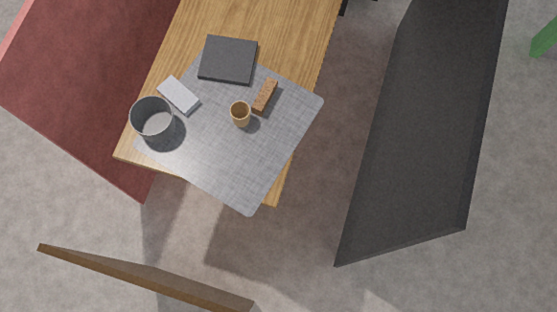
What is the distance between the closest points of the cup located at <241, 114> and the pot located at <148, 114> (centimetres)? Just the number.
16.0
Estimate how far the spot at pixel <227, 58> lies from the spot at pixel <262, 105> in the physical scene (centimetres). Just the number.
20.0
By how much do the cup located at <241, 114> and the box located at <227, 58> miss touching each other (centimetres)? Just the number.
8.5
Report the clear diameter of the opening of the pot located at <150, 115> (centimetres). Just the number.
11.7
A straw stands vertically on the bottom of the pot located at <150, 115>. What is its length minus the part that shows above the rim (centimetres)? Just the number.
7.5
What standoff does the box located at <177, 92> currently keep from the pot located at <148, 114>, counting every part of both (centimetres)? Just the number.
2.2
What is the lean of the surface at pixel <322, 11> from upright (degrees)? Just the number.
90
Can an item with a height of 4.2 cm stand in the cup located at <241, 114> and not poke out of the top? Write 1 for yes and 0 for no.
1
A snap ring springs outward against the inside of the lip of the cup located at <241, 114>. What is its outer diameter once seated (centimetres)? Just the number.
5.3
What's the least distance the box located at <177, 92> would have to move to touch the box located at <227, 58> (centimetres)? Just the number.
5.1
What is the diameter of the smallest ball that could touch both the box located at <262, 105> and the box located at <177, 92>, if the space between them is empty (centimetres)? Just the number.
15.8
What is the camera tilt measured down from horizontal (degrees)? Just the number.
71
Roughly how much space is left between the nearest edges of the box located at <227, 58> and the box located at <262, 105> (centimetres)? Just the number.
4.5
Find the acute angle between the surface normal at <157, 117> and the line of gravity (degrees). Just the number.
0
